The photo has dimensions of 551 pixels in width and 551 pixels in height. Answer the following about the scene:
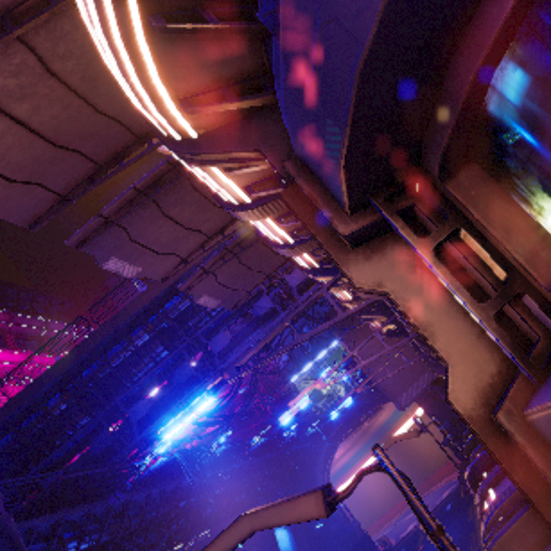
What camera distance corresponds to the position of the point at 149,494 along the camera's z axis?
31916mm

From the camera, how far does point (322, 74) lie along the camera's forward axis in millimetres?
2949

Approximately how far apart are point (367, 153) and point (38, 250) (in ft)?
281

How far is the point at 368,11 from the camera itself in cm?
240

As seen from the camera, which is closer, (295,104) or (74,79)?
(295,104)

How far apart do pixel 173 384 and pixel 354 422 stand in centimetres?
3825

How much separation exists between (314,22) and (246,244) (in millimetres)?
14618

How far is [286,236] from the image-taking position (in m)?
8.08

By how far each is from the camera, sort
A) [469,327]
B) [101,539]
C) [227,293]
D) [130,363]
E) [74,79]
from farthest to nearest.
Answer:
[130,363]
[101,539]
[227,293]
[74,79]
[469,327]

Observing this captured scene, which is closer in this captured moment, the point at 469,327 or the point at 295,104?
the point at 295,104

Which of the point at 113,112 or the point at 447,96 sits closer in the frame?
the point at 447,96

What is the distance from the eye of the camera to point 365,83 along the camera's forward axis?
273cm

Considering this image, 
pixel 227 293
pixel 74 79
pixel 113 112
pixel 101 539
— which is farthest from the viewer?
pixel 101 539

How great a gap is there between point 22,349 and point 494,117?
60.7 m

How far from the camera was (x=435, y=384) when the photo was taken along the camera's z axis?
34.3 metres

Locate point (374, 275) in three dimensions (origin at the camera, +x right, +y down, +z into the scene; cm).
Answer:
(75, -2, 433)

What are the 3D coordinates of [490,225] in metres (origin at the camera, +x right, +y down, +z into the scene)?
(1.36, -0.32, 3.49)

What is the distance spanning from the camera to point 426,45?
2.62 metres

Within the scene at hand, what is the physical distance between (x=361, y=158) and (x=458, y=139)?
61 centimetres

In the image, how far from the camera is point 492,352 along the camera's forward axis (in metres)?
4.00

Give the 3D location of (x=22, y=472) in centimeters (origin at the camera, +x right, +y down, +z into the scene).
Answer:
(-1208, 916, 3291)

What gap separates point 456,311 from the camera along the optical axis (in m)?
4.12

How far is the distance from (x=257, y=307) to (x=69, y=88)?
2205 centimetres
